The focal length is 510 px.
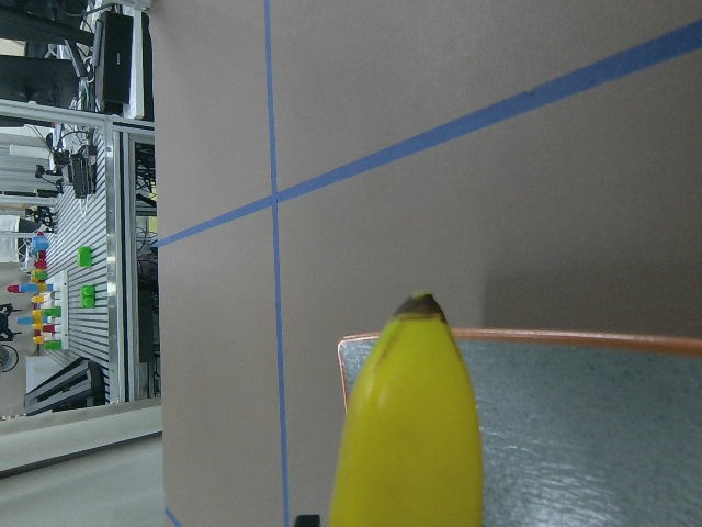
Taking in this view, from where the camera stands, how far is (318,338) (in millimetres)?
402

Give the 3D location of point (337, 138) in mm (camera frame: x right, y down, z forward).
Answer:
(-10, -94, 379)

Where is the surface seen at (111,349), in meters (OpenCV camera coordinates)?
(-0.605, 0.212, 1.285)

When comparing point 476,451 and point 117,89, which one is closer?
point 476,451

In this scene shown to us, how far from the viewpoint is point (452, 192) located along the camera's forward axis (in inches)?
11.20

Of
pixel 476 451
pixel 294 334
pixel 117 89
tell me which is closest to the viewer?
pixel 476 451

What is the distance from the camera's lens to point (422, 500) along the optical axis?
0.125 m

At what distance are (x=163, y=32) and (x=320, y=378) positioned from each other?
60.4 cm

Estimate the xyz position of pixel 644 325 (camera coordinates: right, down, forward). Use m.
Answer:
(0.116, 0.024, 0.201)

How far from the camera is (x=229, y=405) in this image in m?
0.555

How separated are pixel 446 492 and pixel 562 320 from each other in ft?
0.426

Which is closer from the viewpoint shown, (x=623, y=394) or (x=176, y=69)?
(x=623, y=394)

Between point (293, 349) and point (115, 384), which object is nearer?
point (293, 349)

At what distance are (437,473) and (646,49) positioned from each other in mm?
181

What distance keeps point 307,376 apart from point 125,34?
134.1 centimetres

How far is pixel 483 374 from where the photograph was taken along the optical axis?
20.3cm

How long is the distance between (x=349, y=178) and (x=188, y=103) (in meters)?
0.387

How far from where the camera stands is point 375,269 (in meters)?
0.342

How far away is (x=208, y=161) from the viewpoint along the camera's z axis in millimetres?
600

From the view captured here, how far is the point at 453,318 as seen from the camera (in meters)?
0.285

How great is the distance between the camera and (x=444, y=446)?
13.0 cm

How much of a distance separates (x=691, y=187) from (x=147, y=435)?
4.213 ft

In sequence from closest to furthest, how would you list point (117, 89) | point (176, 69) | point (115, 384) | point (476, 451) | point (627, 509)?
point (476, 451), point (627, 509), point (176, 69), point (115, 384), point (117, 89)
